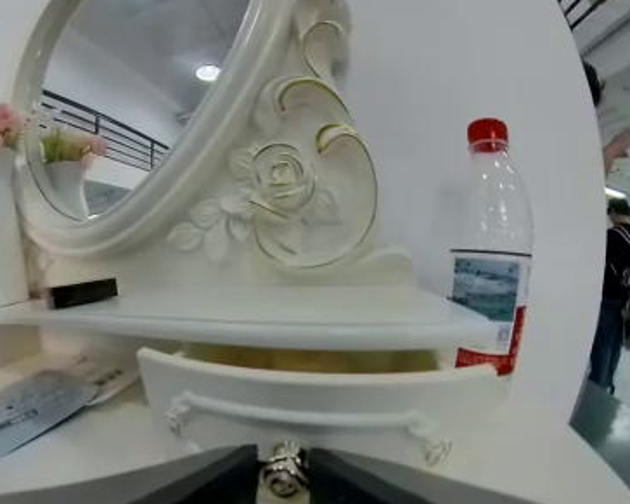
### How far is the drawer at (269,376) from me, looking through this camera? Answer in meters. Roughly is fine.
0.10 m

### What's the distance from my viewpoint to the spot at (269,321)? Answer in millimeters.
124 mm

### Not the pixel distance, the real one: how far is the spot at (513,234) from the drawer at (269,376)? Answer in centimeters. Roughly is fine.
18 cm

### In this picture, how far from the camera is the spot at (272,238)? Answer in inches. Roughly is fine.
9 in

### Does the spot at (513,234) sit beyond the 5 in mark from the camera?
Yes

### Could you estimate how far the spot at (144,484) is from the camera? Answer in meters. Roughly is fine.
0.05 m

